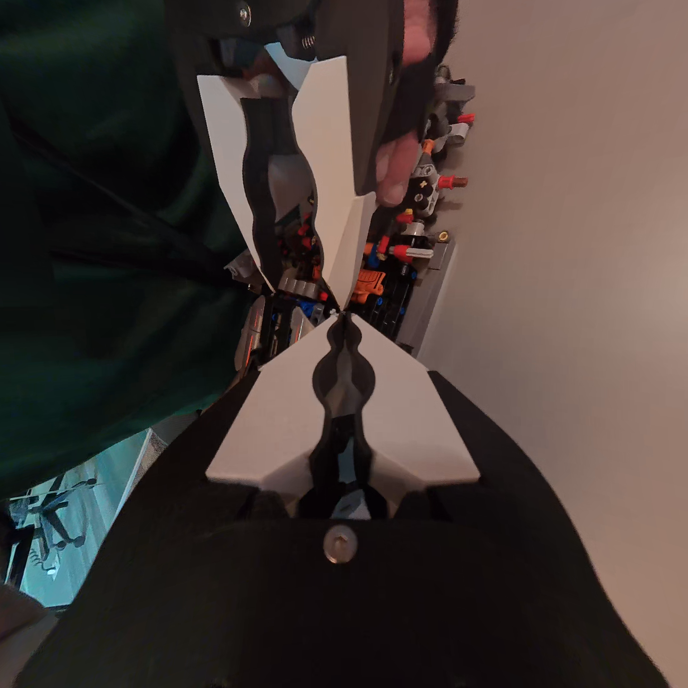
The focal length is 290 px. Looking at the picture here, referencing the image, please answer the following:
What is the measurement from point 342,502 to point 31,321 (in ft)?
0.649

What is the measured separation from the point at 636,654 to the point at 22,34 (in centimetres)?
27.9

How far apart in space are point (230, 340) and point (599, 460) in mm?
259

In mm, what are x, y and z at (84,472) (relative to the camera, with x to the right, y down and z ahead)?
(-2022, 998, 2248)

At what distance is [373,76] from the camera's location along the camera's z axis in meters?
0.090

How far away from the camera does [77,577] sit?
204.5 centimetres

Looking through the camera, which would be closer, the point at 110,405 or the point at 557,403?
the point at 557,403

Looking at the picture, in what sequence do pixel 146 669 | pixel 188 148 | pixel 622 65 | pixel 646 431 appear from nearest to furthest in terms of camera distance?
pixel 146 669, pixel 646 431, pixel 622 65, pixel 188 148

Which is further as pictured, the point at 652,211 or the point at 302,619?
the point at 652,211

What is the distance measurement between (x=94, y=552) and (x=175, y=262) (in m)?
2.831

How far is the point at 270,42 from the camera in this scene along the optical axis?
0.107m

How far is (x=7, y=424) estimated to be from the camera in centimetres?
16.6

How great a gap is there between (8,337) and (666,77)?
34.7 cm

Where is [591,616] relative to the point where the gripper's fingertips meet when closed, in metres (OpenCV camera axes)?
(0.038, 0.057, -0.108)

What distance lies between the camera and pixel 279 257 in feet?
0.554

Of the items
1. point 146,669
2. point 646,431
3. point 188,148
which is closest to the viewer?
point 146,669

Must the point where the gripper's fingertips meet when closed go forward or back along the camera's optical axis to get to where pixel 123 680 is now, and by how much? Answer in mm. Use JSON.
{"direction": "back", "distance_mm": 116}

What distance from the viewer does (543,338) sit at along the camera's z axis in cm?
14.4

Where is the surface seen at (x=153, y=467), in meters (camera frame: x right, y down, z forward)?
(-0.043, 0.028, 0.065)

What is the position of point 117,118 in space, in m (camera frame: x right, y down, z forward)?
(-0.126, -0.125, 0.160)

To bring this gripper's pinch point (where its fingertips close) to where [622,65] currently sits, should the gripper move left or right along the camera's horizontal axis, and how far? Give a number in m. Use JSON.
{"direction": "right", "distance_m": 0.140}

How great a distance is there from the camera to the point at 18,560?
1.200 feet

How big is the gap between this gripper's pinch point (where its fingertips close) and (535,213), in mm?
118

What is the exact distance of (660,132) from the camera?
13.3cm

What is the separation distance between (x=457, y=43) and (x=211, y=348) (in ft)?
0.959

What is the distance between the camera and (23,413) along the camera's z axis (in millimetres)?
168
